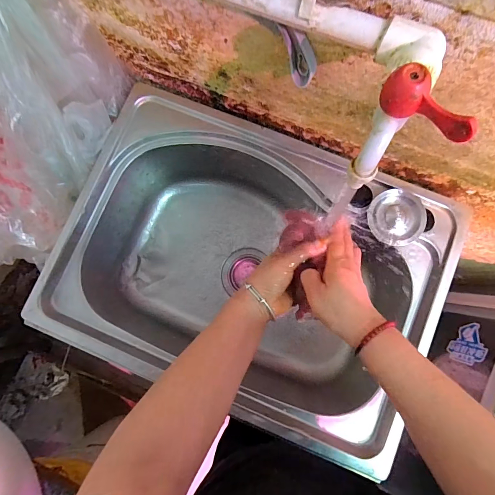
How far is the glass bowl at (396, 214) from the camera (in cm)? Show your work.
Edges: (367, 217), (426, 217)
True size ≈ 8.9 cm
Apparent size = 426 − 367 = 59 px
Focal length ≈ 320 px
Distance = focal length × true size / apparent size = 320 × 8.9 / 59 = 48.3 cm
